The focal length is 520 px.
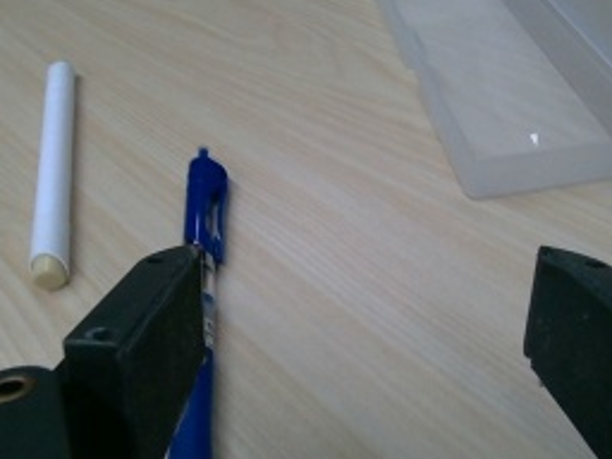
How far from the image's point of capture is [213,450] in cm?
14.3

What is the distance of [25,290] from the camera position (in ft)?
0.61

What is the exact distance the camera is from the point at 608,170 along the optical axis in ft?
0.63

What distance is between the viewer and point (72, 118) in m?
0.25

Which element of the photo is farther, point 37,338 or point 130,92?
point 130,92

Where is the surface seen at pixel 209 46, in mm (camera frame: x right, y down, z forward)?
(-53, -100, 288)

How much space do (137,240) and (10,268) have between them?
1.87 inches

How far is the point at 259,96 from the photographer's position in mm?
253

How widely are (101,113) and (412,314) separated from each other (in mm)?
182

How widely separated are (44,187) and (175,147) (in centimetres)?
5.6

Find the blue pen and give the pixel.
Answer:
[209,285]

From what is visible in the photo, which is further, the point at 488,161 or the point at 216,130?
the point at 216,130

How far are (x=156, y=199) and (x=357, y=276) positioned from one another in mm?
90

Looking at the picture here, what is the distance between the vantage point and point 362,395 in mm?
149

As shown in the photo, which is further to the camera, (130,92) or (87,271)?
(130,92)

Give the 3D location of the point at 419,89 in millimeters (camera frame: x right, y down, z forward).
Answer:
(54, -66, 245)

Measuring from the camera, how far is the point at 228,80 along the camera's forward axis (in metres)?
0.27

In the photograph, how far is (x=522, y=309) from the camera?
0.16m
